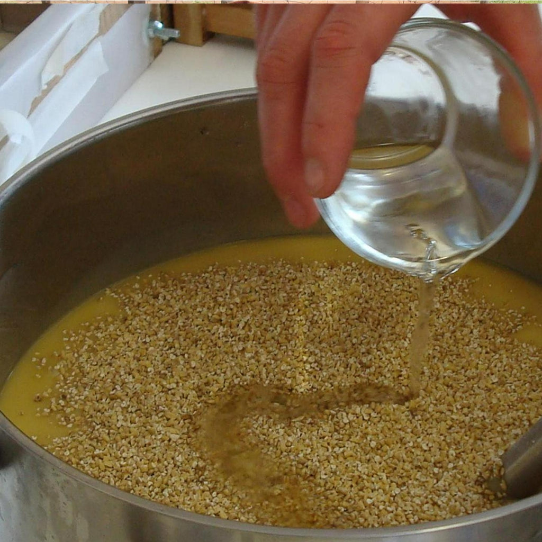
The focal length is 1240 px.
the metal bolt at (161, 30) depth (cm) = 147.6
